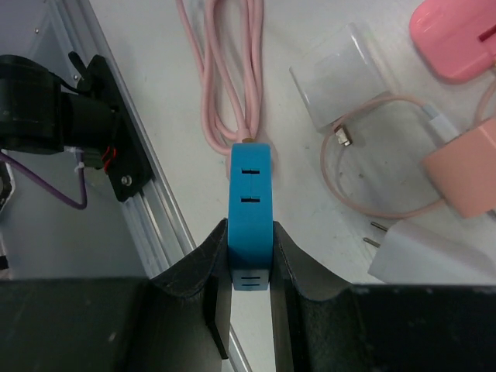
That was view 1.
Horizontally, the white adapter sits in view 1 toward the right.
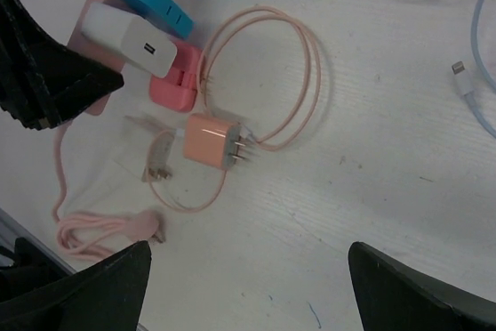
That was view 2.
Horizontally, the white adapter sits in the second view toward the left.
